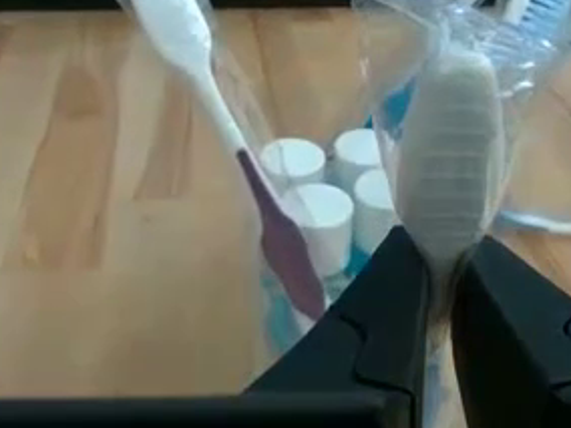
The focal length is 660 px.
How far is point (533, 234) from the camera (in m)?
0.35
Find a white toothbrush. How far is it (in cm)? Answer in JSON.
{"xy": [453, 133], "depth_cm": 8.7}
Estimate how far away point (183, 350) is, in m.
0.27
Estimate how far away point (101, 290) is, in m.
0.29
